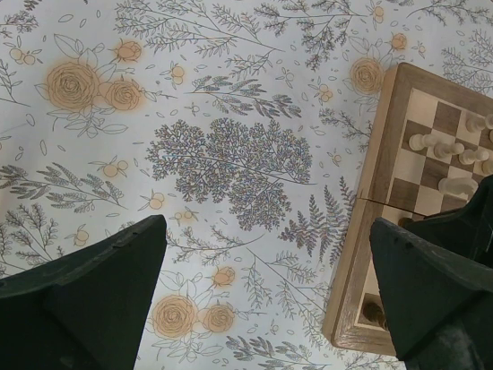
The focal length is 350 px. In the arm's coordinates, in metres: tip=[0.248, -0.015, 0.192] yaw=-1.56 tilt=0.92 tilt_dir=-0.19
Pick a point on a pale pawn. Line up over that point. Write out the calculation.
Pale pawn: at (419, 142)
Where the gripper would land: (217, 203)
Gap right in the picture ≈ 0.195 m
Gap up in the picture ≈ 0.062 m
Picture right, in the arm's axes = (cos(yaw), sin(yaw)) = (cos(-1.56), sin(-1.56)) = (0.011, -1.000)
Picture up, in the arm's axes = (-sin(yaw), cos(yaw)) = (1.000, 0.011)
Move = gap right × picture right + gap up × picture up = 0.195 × (0.011, -1.000) + 0.062 × (1.000, 0.011) = (0.064, -0.194) m
Target = tip + move = (0.248, -0.015) + (0.064, -0.194) = (0.312, -0.209) m
Distance to move = √(0.064² + (-0.194)²) = 0.204 m
Lined up already (within 0.02 m)? 0.204 ≥ 0.02, so no
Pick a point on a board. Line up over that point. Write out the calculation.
Board: at (421, 102)
Where the gripper would land: (217, 203)
Gap right in the picture ≈ 0.201 m
Gap up in the picture ≈ 0.105 m
Picture right, in the arm's axes = (cos(yaw), sin(yaw)) = (cos(-1.56), sin(-1.56)) = (0.011, -1.000)
Picture up, in the arm's axes = (-sin(yaw), cos(yaw)) = (1.000, 0.011)
Move = gap right × picture right + gap up × picture up = 0.201 × (0.011, -1.000) + 0.105 × (1.000, 0.011) = (0.107, -0.200) m
Target = tip + move = (0.248, -0.015) + (0.107, -0.200) = (0.355, -0.215) m
Distance to move = √(0.107² + (-0.200)²) = 0.227 m
Lined up already (within 0.02 m)? 0.227 ≥ 0.02, so no
